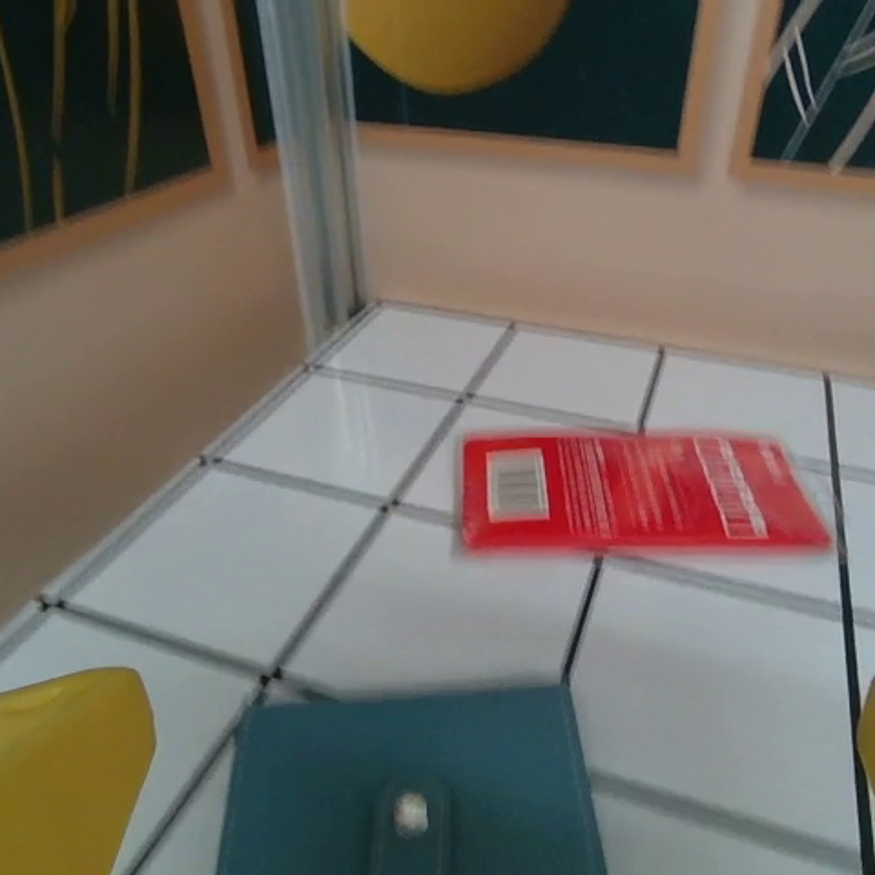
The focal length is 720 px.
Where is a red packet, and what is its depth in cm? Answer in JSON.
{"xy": [644, 489], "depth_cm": 33.4}
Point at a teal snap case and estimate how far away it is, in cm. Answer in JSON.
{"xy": [411, 793], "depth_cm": 20.3}
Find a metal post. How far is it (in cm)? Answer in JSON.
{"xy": [308, 164], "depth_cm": 47.5}
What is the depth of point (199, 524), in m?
0.322
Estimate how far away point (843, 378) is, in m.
0.439
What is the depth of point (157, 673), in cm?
25.7
